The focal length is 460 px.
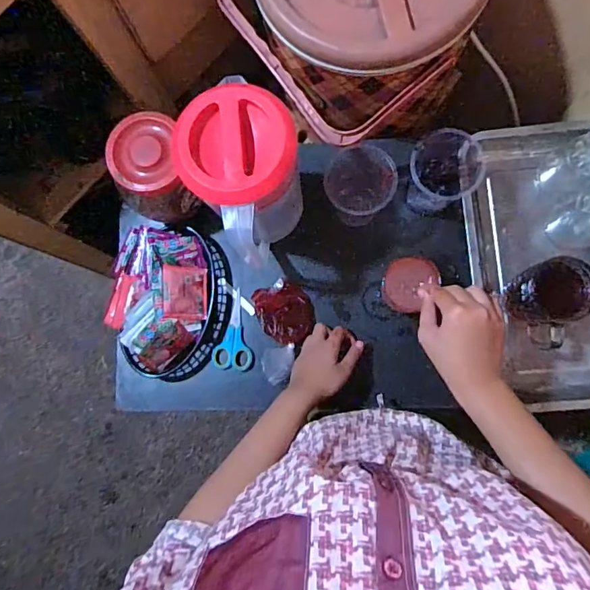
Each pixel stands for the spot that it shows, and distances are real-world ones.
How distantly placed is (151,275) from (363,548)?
46.5 centimetres

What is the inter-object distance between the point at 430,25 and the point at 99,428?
1.365 meters

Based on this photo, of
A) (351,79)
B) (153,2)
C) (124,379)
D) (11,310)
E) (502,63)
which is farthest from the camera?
(11,310)

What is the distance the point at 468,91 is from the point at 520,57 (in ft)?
0.303

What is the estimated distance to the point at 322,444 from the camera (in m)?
0.472

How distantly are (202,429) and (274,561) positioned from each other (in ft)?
3.932

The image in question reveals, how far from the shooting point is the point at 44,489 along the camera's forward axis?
1.408 m

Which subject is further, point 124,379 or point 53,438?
point 53,438

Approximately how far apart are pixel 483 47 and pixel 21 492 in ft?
5.475

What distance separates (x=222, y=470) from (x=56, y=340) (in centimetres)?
119.7

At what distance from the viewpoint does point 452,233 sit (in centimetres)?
64.2

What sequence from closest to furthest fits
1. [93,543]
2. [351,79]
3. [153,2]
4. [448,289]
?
[448,289] → [351,79] → [153,2] → [93,543]

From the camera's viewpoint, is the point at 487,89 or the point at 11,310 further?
the point at 11,310

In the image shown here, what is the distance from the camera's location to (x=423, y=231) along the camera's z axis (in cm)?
65.9

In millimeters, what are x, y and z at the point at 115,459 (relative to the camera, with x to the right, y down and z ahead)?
(-541, 495, 1396)

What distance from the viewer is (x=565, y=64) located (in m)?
0.738

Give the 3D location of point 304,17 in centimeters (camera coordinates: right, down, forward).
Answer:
(1.1, -30.8, 51.7)

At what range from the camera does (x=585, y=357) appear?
64.2 centimetres

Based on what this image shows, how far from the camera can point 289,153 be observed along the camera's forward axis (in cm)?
47.5

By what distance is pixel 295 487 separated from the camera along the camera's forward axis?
0.341 metres

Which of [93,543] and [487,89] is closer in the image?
[487,89]

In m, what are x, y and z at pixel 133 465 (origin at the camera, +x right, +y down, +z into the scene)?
(-0.481, 0.509, 1.378)

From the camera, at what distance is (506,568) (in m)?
0.272
